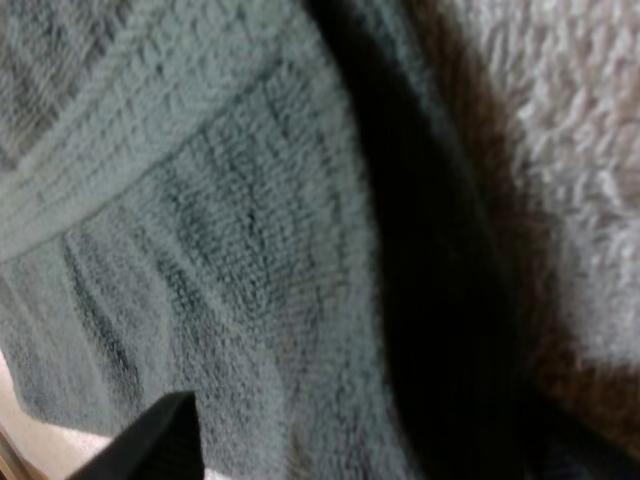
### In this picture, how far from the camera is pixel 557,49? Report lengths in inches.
3

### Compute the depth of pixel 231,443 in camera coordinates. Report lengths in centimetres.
17

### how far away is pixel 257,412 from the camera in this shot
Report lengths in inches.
6

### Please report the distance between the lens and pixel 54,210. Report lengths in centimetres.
20

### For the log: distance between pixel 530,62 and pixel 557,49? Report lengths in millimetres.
4

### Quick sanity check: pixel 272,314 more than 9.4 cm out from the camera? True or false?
true

